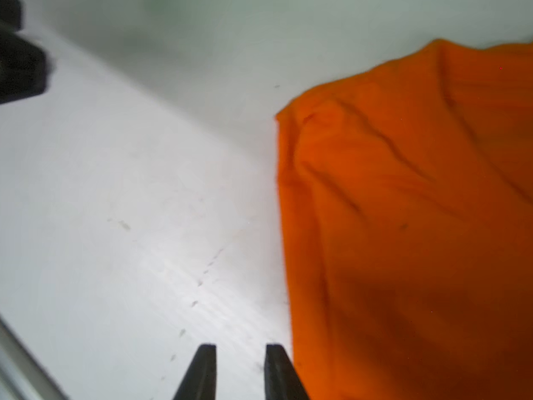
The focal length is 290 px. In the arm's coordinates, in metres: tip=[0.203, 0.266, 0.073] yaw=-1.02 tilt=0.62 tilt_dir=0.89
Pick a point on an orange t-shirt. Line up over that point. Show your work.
Orange t-shirt: at (460, 192)
Going straight down, the gripper lands at: (266, 306)
Gap right in the picture ≈ 0.093 m
Gap up in the picture ≈ 0.057 m
Picture right, in the arm's axes = (cos(yaw), sin(yaw)) = (cos(-1.02), sin(-1.02)) = (0.523, -0.852)
Picture up, in the arm's axes = (-sin(yaw), cos(yaw)) = (0.852, 0.523)
Move = gap right · picture right + gap up · picture up = 0.093 · (0.523, -0.852) + 0.057 · (0.852, 0.523) = (0.097, -0.049) m
Target = tip + move = (0.203, 0.266) + (0.097, -0.049) = (0.300, 0.217) m
Length of the move = √(0.097² + (-0.049)²) = 0.109 m
Already lined up (within 0.02 m)? 0.109 ≥ 0.02, so no
